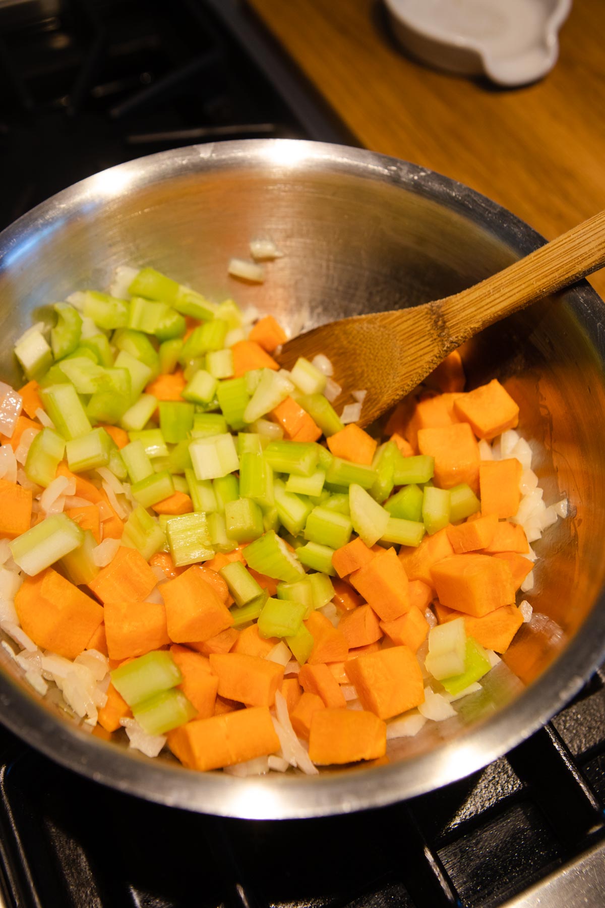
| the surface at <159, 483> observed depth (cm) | 32.1 |
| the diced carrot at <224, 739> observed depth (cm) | 25.8 |
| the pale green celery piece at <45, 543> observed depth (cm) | 28.3 |
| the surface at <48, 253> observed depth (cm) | 32.6 |
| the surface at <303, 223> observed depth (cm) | 36.5 |
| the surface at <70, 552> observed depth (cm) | 29.0 |
